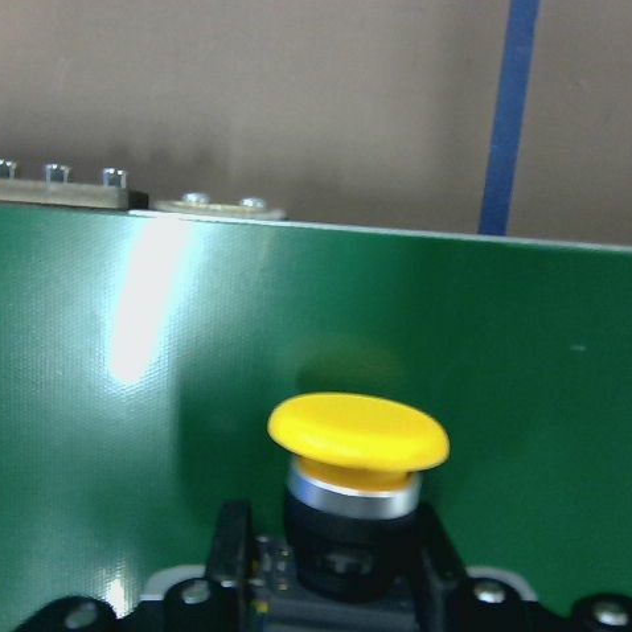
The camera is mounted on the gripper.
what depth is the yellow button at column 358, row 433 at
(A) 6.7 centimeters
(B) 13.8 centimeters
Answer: (B)
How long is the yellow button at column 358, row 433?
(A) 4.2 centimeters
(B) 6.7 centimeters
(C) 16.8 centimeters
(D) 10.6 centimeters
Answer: (A)
